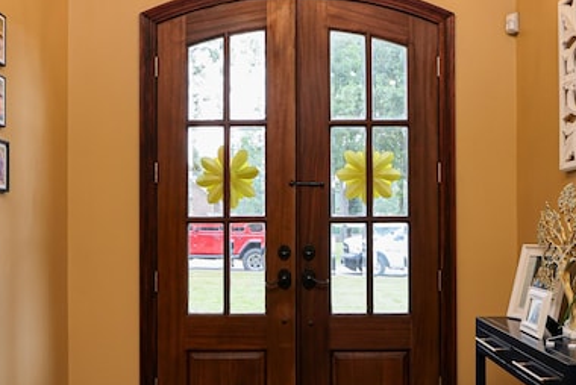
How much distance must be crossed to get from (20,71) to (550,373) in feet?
8.39

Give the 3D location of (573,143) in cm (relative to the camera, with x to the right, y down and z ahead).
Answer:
(123, -21, 290)

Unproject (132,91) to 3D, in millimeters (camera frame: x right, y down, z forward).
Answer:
(-850, -550, 3712)

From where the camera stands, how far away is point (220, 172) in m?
3.68

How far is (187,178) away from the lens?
3.70m

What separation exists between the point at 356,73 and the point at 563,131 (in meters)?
1.17

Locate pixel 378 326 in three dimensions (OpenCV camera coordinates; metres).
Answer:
(0.49, 0.73, 3.65)

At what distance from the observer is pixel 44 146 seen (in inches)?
133

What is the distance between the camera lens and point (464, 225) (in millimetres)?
3675

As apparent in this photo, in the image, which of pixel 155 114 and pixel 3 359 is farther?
pixel 155 114

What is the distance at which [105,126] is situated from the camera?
371 cm

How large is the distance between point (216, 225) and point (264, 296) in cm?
47

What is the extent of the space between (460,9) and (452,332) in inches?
69.6

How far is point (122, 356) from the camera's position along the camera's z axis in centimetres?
365

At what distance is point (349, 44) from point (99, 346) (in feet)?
7.05

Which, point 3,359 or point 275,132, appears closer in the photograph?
point 3,359

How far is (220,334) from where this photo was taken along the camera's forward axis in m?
3.65

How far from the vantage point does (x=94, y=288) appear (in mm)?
3667

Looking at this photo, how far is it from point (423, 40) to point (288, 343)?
71.6 inches

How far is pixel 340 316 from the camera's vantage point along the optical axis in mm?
3658

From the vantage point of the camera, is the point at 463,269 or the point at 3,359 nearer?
the point at 3,359
